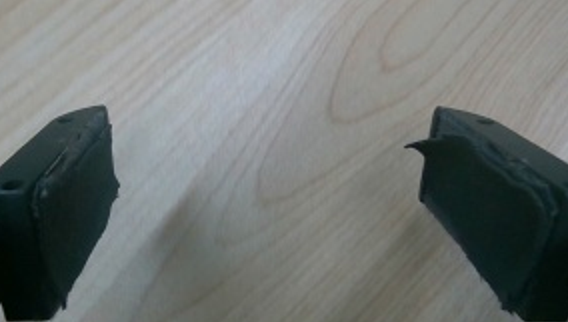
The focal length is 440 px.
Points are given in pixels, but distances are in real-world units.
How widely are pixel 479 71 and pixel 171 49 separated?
90 millimetres

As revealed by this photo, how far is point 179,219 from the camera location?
0.381ft

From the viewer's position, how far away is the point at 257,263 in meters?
0.112

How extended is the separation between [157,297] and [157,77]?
0.211 ft

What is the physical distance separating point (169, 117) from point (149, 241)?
0.036m

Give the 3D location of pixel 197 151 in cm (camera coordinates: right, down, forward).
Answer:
(-2.5, -0.3, 12.2)

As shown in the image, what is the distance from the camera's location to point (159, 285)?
0.365ft

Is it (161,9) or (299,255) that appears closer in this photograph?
(299,255)

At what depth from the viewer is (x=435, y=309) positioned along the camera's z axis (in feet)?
0.353

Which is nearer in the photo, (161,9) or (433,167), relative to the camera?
(433,167)

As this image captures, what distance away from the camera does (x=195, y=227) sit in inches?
4.54

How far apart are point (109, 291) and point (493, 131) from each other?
0.320 ft

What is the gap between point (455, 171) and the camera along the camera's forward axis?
0.299ft

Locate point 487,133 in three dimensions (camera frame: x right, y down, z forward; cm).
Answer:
(3.8, -0.5, 8.6)

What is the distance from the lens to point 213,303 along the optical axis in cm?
10.9

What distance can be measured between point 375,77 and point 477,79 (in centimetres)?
2.7

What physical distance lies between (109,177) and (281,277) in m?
0.049

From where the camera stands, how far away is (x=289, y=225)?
115 millimetres

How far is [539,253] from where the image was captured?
0.236 ft

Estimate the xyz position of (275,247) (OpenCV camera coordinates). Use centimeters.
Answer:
(-0.3, 2.2, 11.3)

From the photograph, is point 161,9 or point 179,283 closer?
point 179,283
